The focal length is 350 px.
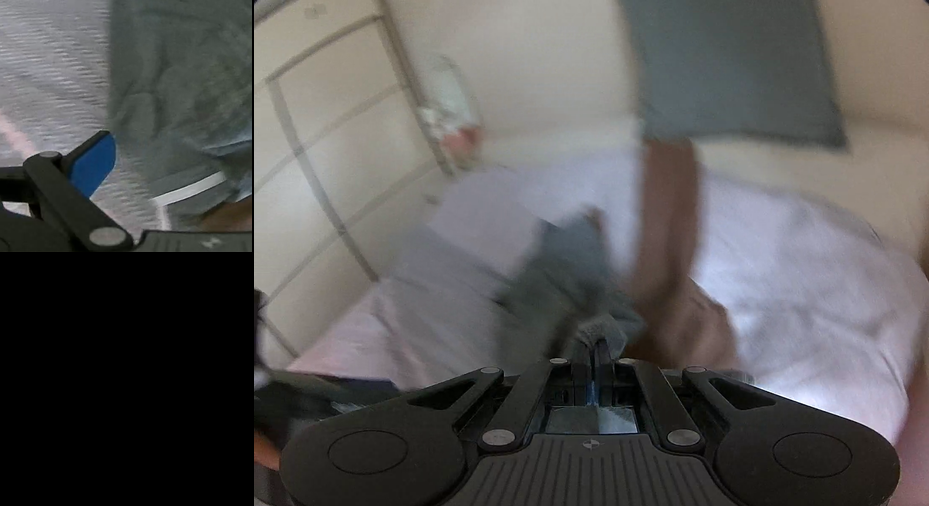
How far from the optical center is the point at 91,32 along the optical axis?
410mm

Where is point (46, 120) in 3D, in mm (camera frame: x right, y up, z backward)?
(-95, 4, -410)

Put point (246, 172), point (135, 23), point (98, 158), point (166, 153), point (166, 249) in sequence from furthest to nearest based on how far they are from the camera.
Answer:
point (135, 23) → point (166, 153) → point (246, 172) → point (98, 158) → point (166, 249)

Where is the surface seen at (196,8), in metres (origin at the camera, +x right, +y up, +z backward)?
(0.067, 0.114, -0.322)

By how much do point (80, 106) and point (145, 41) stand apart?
0.109m

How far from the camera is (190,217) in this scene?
0.946ft

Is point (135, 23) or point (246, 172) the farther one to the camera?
point (135, 23)

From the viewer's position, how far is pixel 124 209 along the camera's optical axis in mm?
350

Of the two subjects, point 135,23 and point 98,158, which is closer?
point 98,158

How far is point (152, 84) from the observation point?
0.358 m

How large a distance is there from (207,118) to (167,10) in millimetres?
151

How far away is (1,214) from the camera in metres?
0.074

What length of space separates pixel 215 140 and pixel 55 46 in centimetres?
26.7

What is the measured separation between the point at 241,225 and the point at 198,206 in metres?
0.041

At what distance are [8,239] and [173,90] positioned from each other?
0.908 feet

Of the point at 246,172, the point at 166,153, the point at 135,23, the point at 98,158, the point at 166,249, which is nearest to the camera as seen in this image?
the point at 166,249

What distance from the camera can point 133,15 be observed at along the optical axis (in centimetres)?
37.1

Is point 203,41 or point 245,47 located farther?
point 203,41

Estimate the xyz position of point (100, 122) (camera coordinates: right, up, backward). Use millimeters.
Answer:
(-29, 4, -397)

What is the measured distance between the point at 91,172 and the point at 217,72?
0.166 m

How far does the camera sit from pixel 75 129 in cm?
39.9

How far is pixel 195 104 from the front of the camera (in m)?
0.247

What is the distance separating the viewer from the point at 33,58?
434mm
